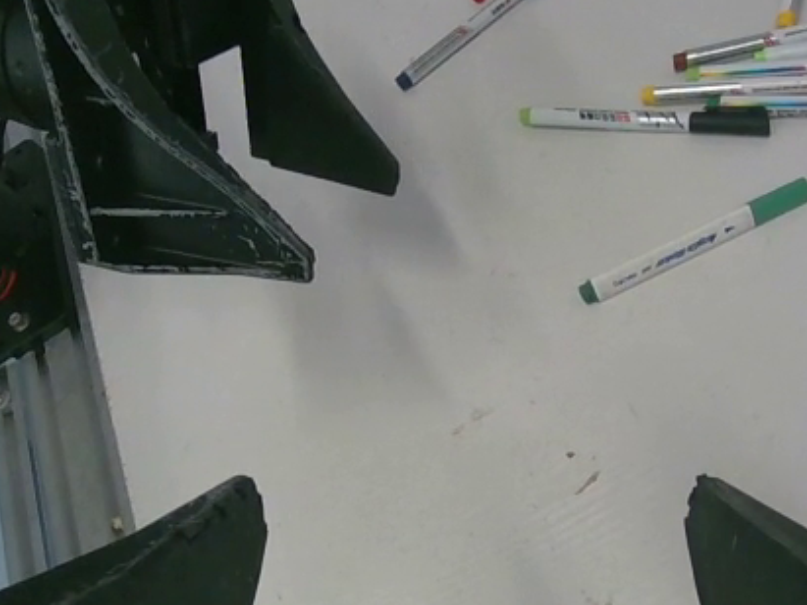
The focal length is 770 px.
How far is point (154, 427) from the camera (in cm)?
45.3
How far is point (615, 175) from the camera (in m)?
0.420
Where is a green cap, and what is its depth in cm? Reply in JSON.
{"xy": [788, 197], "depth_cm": 37.5}
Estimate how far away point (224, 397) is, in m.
0.445
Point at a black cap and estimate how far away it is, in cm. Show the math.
Position in the image: (741, 122)
Edges: (690, 121), (768, 121)
Apparent size = 768 - 690 = 78 px
True size ≈ 4.0 cm
Depth = focal length × true size / apparent size = 770 × 4.0 / 78 = 39.5 cm
